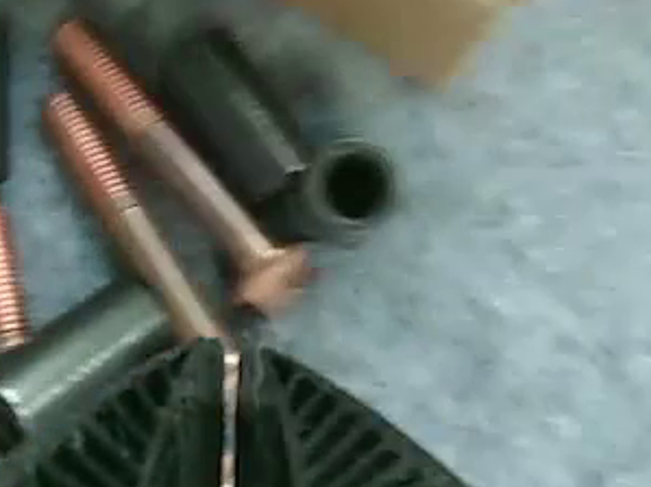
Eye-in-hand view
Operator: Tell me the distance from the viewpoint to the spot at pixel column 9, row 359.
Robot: 17.6cm
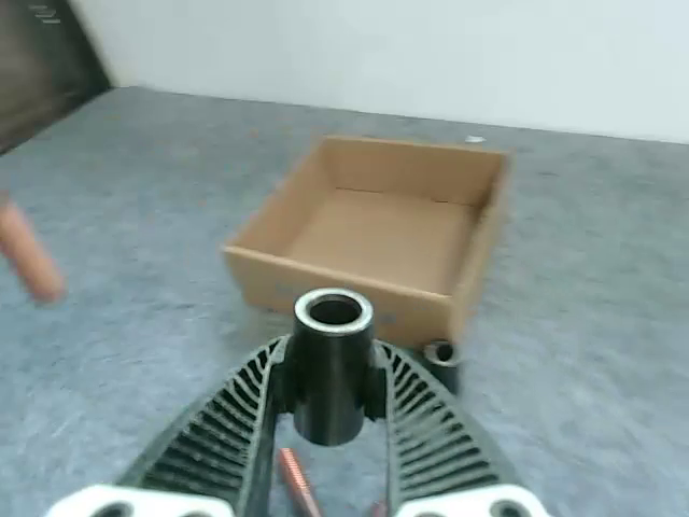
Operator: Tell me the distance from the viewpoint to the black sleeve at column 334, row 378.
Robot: 11.2cm
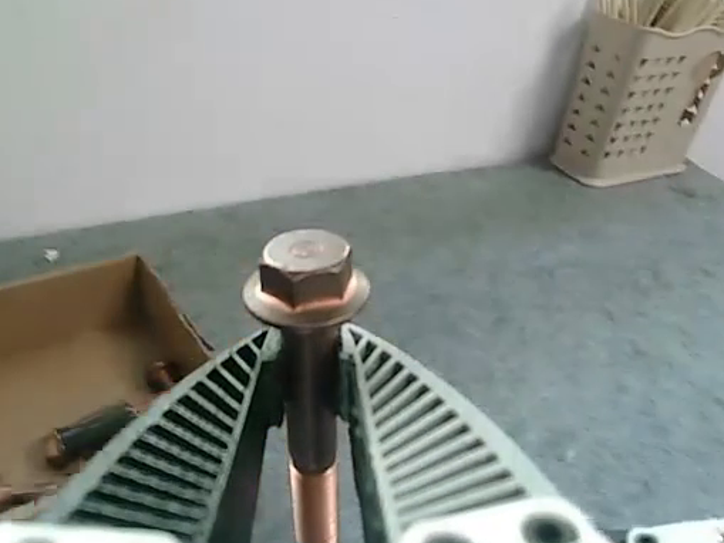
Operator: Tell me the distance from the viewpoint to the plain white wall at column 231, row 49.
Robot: 46.6cm
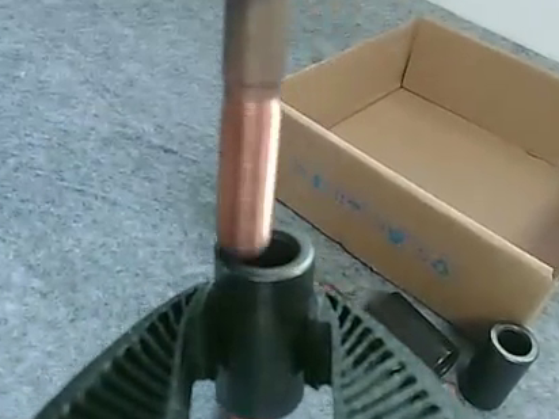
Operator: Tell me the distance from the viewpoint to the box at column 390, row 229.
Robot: 25.5cm
